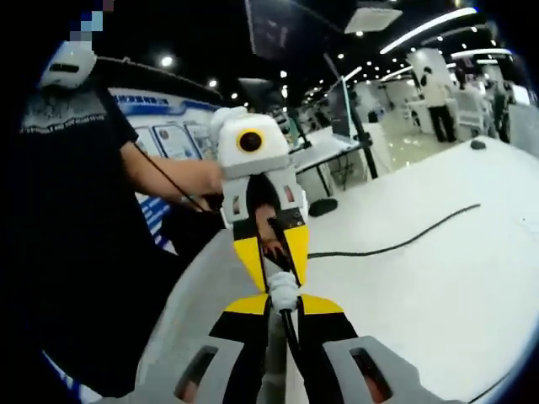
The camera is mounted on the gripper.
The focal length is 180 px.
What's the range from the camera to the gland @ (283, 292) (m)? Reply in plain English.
The range from the camera to the gland @ (283, 292) is 0.113 m.

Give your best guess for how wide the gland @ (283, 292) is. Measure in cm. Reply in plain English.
The width of the gland @ (283, 292) is 2.1 cm.

